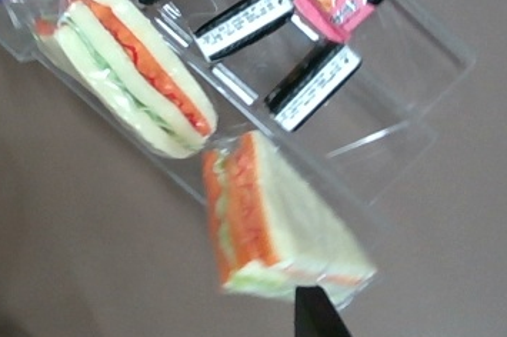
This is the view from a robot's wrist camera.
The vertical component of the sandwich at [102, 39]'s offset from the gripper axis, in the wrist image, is 7 cm up.
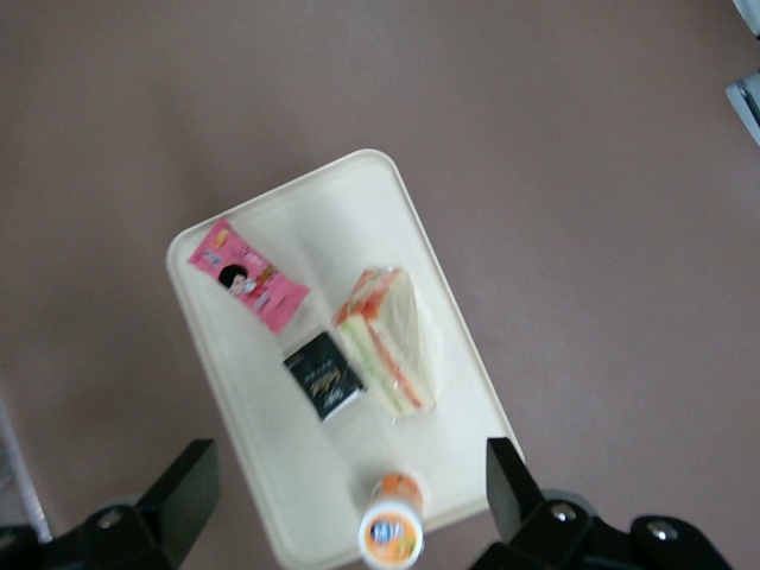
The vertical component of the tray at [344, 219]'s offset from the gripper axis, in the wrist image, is 8 cm up.
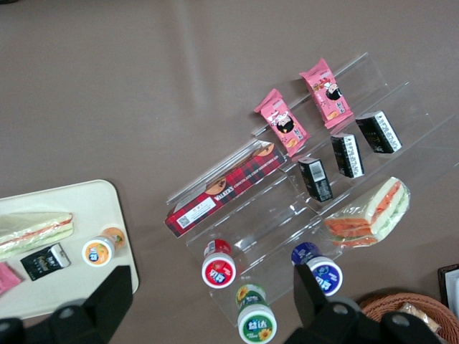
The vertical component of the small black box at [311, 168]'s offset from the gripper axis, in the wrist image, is 2 cm up.
